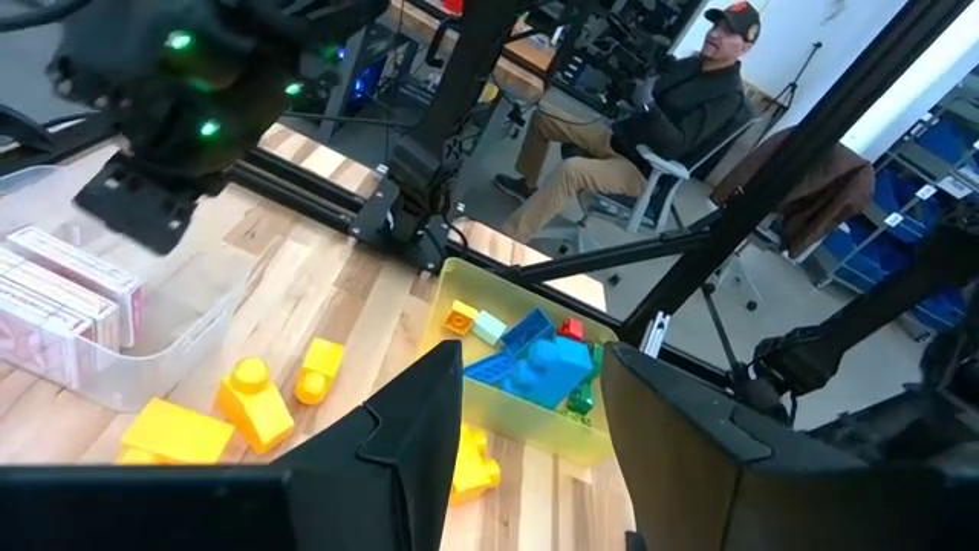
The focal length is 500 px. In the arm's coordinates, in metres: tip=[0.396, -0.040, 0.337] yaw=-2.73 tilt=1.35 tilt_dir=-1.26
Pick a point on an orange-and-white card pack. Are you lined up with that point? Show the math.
Orange-and-white card pack: at (72, 262)
Spot straight below the gripper: below the picture
Gap right in the picture ≈ -0.248 m
Gap up in the picture ≈ 0.237 m
Picture right, in the arm's axes = (cos(yaw), sin(yaw)) = (cos(-2.73), sin(-2.73)) = (-0.916, -0.400)
Picture up, in the arm's axes = (-sin(yaw), cos(yaw)) = (0.400, -0.916)
Move = gap right * picture right + gap up * picture up = -0.248 * (-0.916, -0.400) + 0.237 * (0.400, -0.916) = (0.322, -0.118) m
Goal = tip + move = (0.396, -0.040) + (0.322, -0.118) = (0.718, -0.158) m
Length of the move = sqrt(0.322^2 + (-0.118)^2) = 0.343 m
Lined up (within 0.02 m)? 0.343 >= 0.02, so no
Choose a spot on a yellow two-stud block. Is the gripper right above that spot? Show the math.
Yellow two-stud block: at (325, 352)
Spot straight below the gripper: below the picture
Gap right in the picture ≈ -0.049 m
Gap up in the picture ≈ 0.273 m
Picture right, in the arm's axes = (cos(yaw), sin(yaw)) = (cos(-2.73), sin(-2.73)) = (-0.916, -0.400)
Picture up, in the arm's axes = (-sin(yaw), cos(yaw)) = (0.400, -0.916)
Move = gap right * picture right + gap up * picture up = -0.049 * (-0.916, -0.400) + 0.273 * (0.400, -0.916) = (0.154, -0.230) m
Goal = tip + move = (0.396, -0.040) + (0.154, -0.230) = (0.550, -0.270) m
Length of the move = sqrt(0.154^2 + (-0.230)^2) = 0.277 m
Lined up (within 0.02 m)? 0.277 >= 0.02, so no
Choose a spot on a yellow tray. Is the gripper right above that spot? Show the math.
Yellow tray: at (497, 412)
Spot straight below the gripper: below the picture
Gap right in the picture ≈ 0.135 m
Gap up in the picture ≈ 0.272 m
Picture right, in the arm's axes = (cos(yaw), sin(yaw)) = (cos(-2.73), sin(-2.73)) = (-0.916, -0.400)
Picture up, in the arm's axes = (-sin(yaw), cos(yaw)) = (0.400, -0.916)
Move = gap right * picture right + gap up * picture up = 0.135 * (-0.916, -0.400) + 0.272 * (0.400, -0.916) = (-0.015, -0.303) m
Goal = tip + move = (0.396, -0.040) + (-0.015, -0.303) = (0.381, -0.343) m
Length of the move = sqrt((-0.015)^2 + (-0.303)^2) = 0.303 m
Lined up (within 0.02 m)? 0.303 >= 0.02, so no
